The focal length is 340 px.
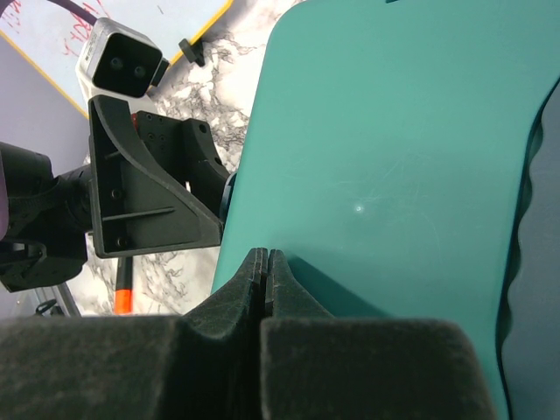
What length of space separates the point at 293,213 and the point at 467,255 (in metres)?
0.071

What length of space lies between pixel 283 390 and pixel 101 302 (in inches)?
24.02

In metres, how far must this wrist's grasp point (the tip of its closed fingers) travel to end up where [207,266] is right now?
0.277

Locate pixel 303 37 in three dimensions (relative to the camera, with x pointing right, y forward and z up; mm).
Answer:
(10, 167, 86)

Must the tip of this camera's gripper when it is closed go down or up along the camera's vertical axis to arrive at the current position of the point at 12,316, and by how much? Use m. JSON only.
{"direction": "down", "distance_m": 0.231}

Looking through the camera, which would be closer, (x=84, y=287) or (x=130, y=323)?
(x=130, y=323)

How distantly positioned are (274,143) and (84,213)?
0.183 meters

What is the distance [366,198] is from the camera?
0.436ft

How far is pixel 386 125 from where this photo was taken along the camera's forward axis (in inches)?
5.25

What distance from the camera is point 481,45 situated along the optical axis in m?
0.117

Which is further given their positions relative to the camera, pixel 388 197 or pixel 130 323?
pixel 388 197

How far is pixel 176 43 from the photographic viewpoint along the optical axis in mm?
479

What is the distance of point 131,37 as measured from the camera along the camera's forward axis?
23.2 cm

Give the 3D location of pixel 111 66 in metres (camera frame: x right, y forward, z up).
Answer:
(-0.118, 0.233, 0.101)

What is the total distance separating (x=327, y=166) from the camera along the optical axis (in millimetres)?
146

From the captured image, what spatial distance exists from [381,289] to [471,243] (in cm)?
3.4

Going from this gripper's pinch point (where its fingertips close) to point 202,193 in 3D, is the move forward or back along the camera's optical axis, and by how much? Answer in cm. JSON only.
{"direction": "forward", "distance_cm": 9.2}

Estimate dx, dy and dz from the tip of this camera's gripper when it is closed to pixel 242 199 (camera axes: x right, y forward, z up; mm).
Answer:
(-14, 22, 26)

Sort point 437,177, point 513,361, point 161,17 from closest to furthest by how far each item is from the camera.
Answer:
point 513,361, point 437,177, point 161,17

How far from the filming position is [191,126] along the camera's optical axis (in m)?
0.260

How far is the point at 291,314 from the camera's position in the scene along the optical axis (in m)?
0.078

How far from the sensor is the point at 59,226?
0.934 ft

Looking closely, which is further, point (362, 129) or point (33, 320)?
point (362, 129)

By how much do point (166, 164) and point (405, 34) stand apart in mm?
171

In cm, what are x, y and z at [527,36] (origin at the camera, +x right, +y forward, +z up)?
(7.9, 10.9, 5.7)

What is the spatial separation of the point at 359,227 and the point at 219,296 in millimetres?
64

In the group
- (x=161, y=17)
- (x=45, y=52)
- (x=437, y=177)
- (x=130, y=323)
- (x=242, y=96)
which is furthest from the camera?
(x=45, y=52)
